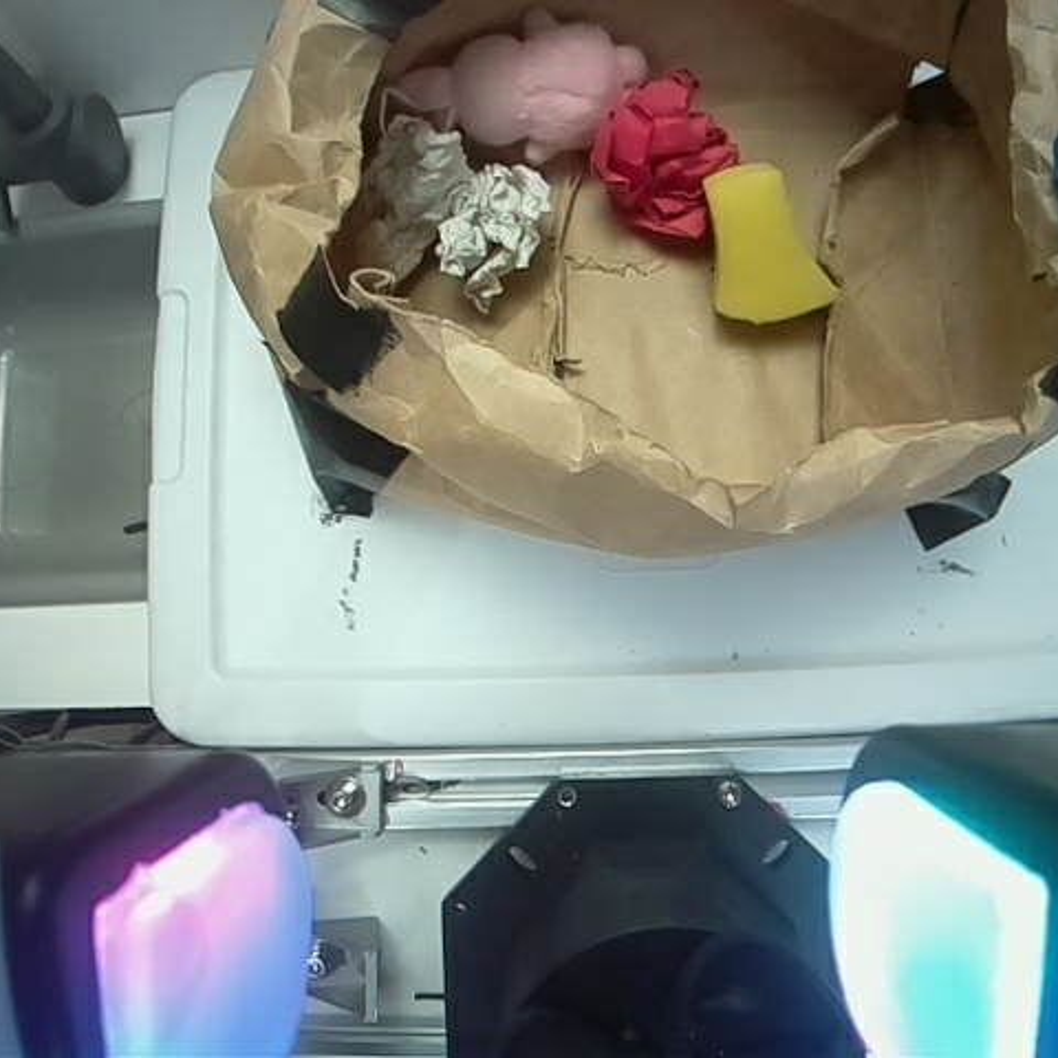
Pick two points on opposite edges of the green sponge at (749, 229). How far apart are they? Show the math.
Real size: about 5.6 cm
Endpoints: (728, 171), (784, 319)
Size in pixels = sqrt((784 - 728)^2 + (319 - 171)^2) = 158 px
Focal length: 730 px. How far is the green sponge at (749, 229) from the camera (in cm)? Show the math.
Distance from the camera = focal length * real size / size in pixels = 730 * 5.6 / 158 = 25.9 cm
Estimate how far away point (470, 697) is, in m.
0.29
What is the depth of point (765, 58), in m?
0.29
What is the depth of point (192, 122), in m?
0.32
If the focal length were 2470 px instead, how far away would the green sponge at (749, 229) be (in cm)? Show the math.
Distance from the camera = focal length * real size / size in pixels = 2470 * 5.6 / 158 = 87.5 cm
